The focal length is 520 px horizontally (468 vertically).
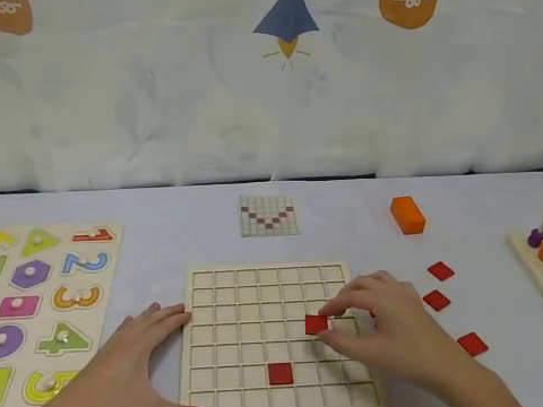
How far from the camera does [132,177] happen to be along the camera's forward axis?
0.872 meters

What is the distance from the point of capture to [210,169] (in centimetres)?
88.6

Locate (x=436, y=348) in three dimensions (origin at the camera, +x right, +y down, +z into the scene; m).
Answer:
(0.157, 0.152, 0.545)

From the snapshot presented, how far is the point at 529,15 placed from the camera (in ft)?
2.387

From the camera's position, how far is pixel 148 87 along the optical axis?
30.08 inches

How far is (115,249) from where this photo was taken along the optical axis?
30.28 inches

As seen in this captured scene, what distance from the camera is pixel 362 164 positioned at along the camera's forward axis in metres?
0.912

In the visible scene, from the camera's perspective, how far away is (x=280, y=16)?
2.232ft

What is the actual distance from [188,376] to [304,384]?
0.130 meters

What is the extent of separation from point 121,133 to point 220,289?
1.024 ft

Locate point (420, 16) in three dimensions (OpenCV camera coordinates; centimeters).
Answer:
(21.1, -29.2, 71.5)

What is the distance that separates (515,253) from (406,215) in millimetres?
156

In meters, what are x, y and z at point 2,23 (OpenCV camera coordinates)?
(-0.357, -0.262, 0.646)

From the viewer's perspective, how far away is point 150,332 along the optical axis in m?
0.619

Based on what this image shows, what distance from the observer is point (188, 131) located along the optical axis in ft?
2.733
